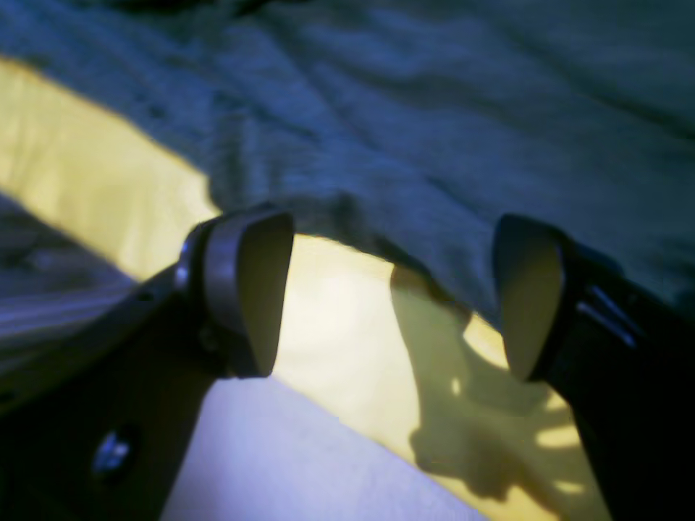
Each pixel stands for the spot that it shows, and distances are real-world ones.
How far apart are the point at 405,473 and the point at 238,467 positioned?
0.359 ft

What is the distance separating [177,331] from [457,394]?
119mm

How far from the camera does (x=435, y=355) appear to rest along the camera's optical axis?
0.162m

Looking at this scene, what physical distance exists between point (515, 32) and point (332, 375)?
0.157m

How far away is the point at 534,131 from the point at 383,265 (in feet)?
0.262

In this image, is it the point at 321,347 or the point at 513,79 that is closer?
the point at 513,79

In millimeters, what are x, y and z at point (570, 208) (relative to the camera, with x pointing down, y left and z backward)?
(-16, -68, -114)

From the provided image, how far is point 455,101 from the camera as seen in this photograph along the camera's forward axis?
0.130m

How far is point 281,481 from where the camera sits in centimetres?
21.6

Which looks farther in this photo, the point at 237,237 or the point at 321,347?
the point at 321,347

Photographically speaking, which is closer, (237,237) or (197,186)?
(237,237)

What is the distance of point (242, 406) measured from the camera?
22.7 centimetres

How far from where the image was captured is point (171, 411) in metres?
0.075

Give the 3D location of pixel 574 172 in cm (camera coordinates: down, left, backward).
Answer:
(-2.7, -6.9, -11.4)

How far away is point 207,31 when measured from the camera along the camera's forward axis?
20.7 centimetres

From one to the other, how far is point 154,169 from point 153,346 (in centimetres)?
21.7

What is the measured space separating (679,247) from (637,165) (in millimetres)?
27

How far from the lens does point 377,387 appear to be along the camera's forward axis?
178 millimetres

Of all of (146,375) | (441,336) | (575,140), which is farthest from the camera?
(441,336)

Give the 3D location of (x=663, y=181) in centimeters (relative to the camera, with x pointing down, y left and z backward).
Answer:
(-2.4, -9.4, -10.9)

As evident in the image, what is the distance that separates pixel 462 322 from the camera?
154mm

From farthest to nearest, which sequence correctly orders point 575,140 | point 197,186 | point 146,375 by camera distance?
point 197,186 → point 575,140 → point 146,375

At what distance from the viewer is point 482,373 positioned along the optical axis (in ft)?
0.498
